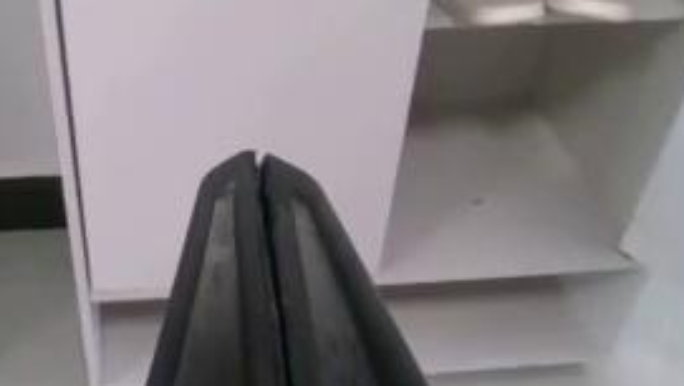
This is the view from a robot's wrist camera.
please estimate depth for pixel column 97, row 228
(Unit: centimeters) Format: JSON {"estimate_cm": 63.7}
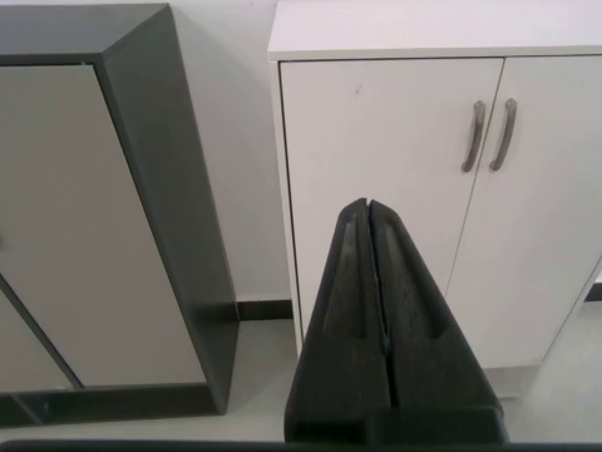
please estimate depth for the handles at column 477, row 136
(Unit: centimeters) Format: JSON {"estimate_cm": 48.7}
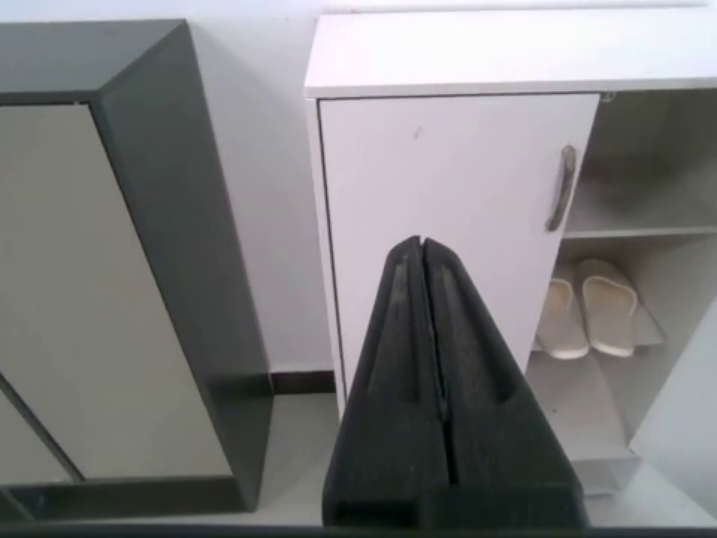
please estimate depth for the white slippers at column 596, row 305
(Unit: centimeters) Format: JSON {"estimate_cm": 77.2}
